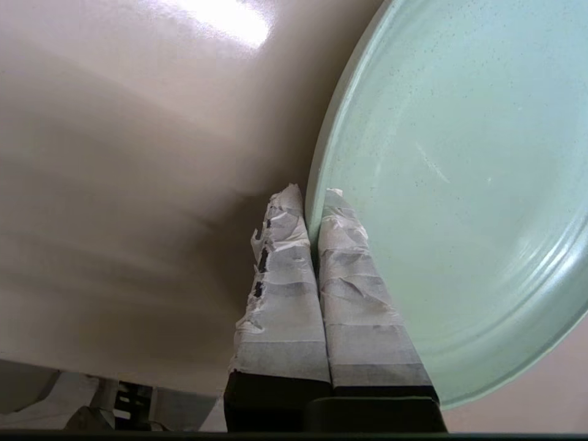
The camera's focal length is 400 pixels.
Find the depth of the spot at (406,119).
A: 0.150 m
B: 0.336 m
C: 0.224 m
A
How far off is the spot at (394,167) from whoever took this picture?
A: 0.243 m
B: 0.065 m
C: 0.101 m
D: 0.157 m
D
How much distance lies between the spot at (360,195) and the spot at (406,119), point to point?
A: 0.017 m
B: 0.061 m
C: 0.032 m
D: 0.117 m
C
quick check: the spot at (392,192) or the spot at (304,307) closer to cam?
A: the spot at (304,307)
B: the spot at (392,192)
A
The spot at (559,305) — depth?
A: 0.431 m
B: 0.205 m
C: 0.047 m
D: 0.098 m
B
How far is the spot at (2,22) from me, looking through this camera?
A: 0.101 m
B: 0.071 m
A
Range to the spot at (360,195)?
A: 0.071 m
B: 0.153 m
B
